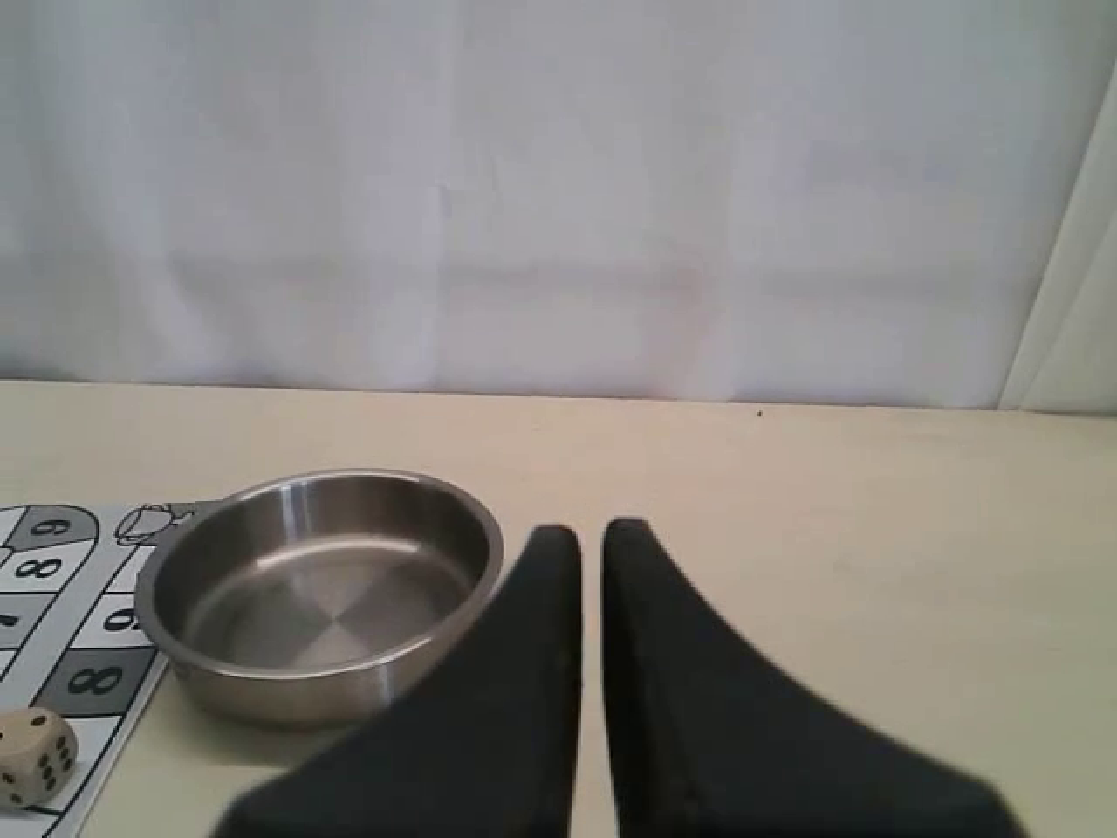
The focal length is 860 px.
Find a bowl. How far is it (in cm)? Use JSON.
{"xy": [315, 683], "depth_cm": 36.7}
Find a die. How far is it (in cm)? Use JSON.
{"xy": [32, 756], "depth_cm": 35.0}
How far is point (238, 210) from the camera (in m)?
0.67
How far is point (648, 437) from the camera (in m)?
0.68
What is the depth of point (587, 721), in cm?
40.6
